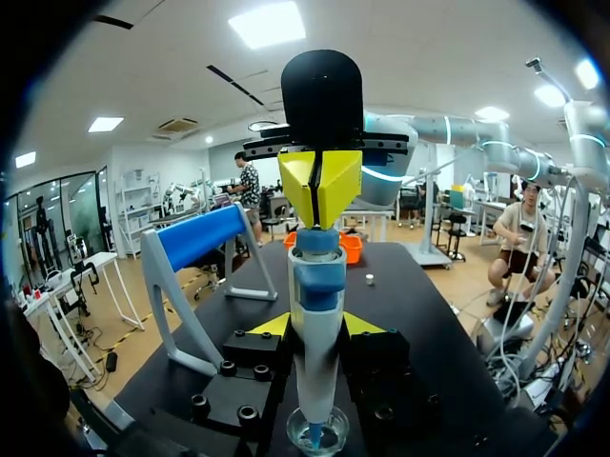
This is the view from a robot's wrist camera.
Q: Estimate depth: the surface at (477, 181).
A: 4.18 meters
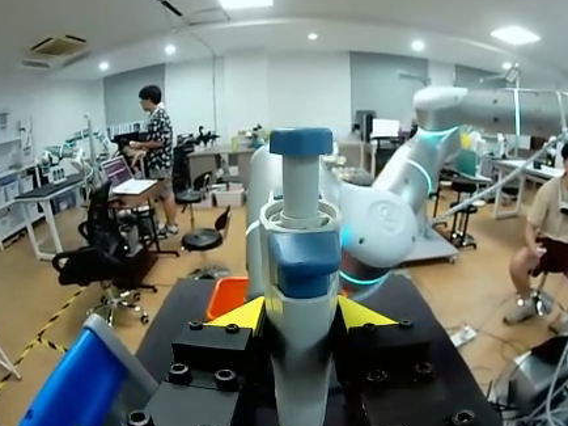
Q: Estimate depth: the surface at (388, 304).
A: 0.65 meters
